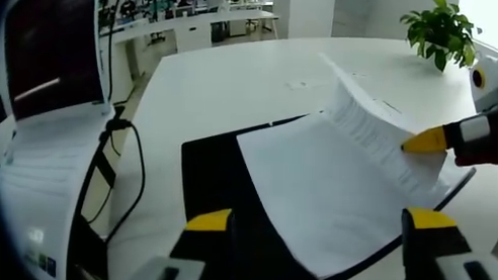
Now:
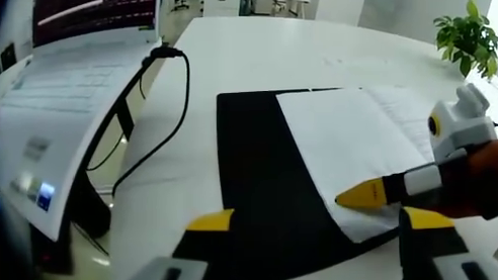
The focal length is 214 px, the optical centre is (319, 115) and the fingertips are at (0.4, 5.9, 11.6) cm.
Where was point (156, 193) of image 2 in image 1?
[138, 248]
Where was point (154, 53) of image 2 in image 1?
[108, 126]
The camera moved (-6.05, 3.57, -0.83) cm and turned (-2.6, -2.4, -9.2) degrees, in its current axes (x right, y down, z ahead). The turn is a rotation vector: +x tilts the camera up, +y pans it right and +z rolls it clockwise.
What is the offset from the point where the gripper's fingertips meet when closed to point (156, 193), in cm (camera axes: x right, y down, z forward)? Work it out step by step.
Same point in image 1: (138, 248)
Lens distortion: too large to triangulate
Estimated depth: about 18.2 cm
Right of the camera: about -19.0 cm
Down from the camera: about 9.1 cm
From the fingertips = (right, down, depth) - fingertips = (-19.0, 9.1, 18.2) - (0.4, 5.9, 11.6) = (-19.4, 3.2, 6.6) cm
Between the fingers? no
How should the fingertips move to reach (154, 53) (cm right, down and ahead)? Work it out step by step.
Same point in image 1: (108, 126)
Lens distortion: too large to triangulate
Estimated depth: about 17.9 cm
Right of the camera: about -18.5 cm
Down from the camera: about -7.0 cm
From the fingertips = (right, down, depth) - fingertips = (-18.5, -7.0, 17.9) - (0.4, 5.9, 11.6) = (-18.9, -12.9, 6.3) cm
Between the fingers? no
